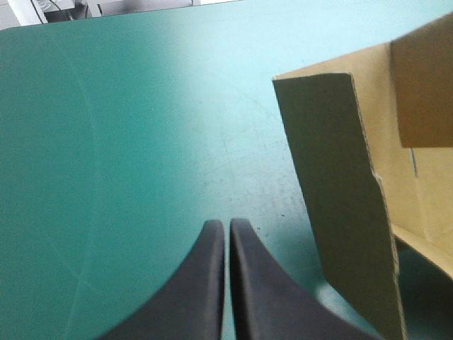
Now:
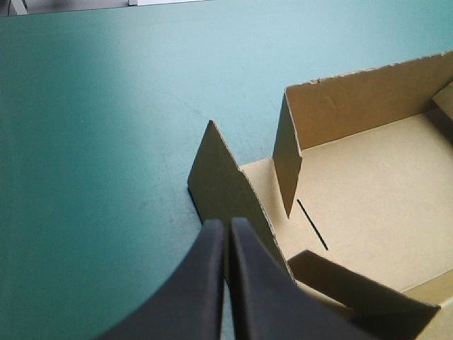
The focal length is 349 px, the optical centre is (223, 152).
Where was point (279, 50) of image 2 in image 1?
[338, 43]
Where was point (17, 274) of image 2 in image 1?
[96, 238]
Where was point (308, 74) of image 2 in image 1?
hidden
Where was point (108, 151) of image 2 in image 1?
[174, 136]
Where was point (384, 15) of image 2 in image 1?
out of view
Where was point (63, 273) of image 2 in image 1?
[135, 240]
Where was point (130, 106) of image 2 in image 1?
[194, 96]
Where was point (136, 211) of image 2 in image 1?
[198, 190]
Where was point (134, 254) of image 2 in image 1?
[196, 228]
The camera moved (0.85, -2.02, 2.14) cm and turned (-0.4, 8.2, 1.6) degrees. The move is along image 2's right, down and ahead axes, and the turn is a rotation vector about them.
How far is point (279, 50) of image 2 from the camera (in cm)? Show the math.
In image 1: (338, 43)
Lens distortion: small
Without the rotation = (338, 43) rotated by (0.4, -8.2, -1.6) degrees = (282, 42)
Shift in y = 42 − 50 = -8 px, too small to triangulate
Estimated depth ≈ 55.2 cm
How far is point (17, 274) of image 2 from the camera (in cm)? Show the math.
In image 1: (96, 238)
Lens distortion: small
Without the rotation = (96, 238) rotated by (0.4, -8.2, -1.6) degrees = (39, 245)
Shift in y = 245 − 274 = -29 px
Pixels from centre = 245 − 152 = 93 px
Depth = (focal length × move down − pixels from centre × move ahead) / shift = (349 × (-2.02) − 93 × 2.14) / (-29) = (-704.98 − 199.02) / (-29) = -904 / (-29) = 31.2 cm
